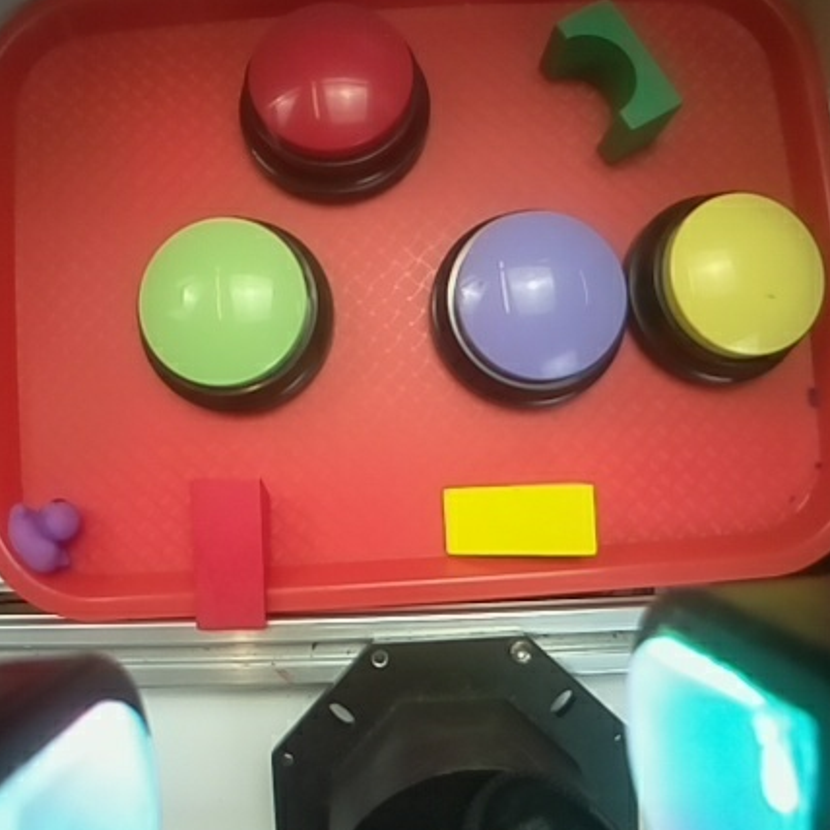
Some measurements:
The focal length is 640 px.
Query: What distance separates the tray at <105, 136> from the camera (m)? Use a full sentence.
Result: The tray at <105, 136> sits 0.316 meters from the camera.
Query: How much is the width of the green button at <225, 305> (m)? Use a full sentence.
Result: A gripper closing on the green button at <225, 305> needs an opening of about 0.078 meters.
